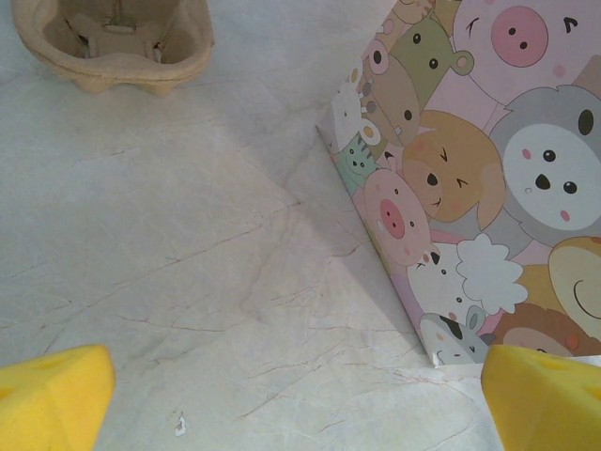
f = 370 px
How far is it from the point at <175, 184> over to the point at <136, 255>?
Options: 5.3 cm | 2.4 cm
5.3 cm
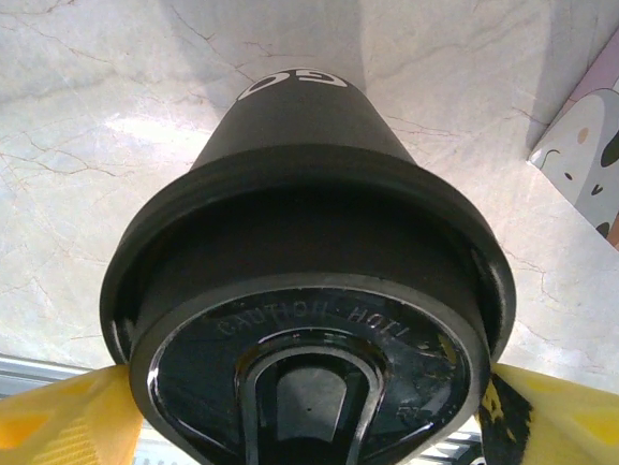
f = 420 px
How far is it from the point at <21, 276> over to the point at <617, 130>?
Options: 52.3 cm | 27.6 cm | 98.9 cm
27.6 cm
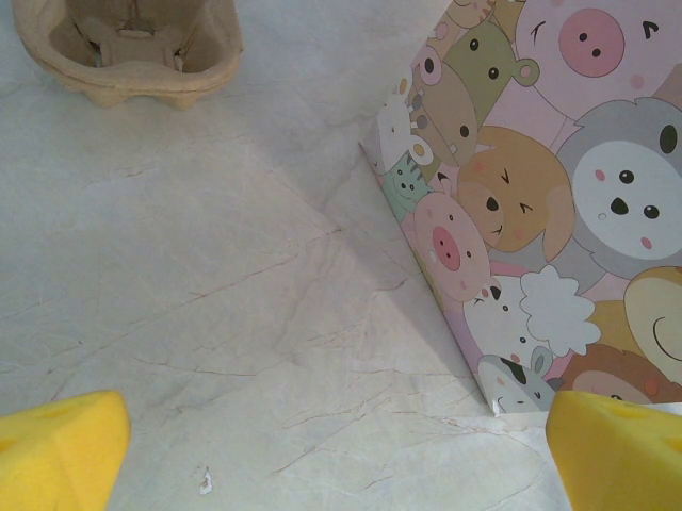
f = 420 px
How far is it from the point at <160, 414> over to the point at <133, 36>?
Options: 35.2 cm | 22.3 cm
22.3 cm
